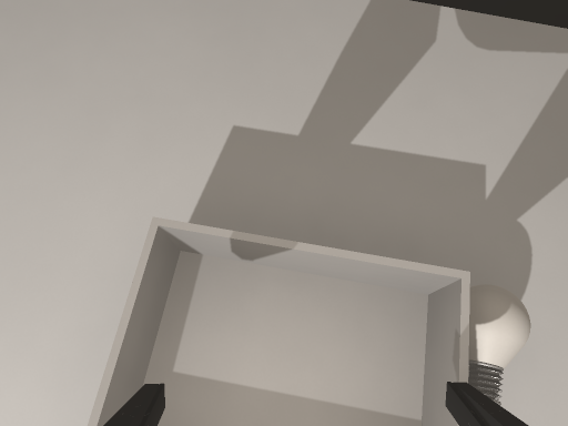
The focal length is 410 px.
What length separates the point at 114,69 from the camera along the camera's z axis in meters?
0.203

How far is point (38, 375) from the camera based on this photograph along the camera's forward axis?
153 mm

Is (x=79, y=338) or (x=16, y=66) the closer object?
(x=79, y=338)

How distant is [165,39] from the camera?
0.210 metres

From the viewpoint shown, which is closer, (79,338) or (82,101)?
(79,338)

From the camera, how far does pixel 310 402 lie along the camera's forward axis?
147 millimetres

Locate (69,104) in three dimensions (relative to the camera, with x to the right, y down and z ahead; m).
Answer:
(-0.103, -0.052, 0.195)

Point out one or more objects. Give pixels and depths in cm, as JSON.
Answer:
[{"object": "tray", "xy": [285, 333], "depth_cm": 15.5}, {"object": "bulb", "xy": [494, 335], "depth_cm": 13.5}]

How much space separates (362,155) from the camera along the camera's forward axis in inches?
7.32

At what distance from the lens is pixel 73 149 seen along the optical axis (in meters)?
0.187

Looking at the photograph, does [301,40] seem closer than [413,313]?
No

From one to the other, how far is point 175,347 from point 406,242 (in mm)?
102

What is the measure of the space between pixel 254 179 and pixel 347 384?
0.092 m

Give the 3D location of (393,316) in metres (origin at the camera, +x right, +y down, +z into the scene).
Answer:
(0.042, 0.040, 0.158)

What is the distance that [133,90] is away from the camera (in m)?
0.198

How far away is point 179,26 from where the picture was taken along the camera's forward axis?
21.3 cm

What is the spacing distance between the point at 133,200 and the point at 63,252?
0.115ft
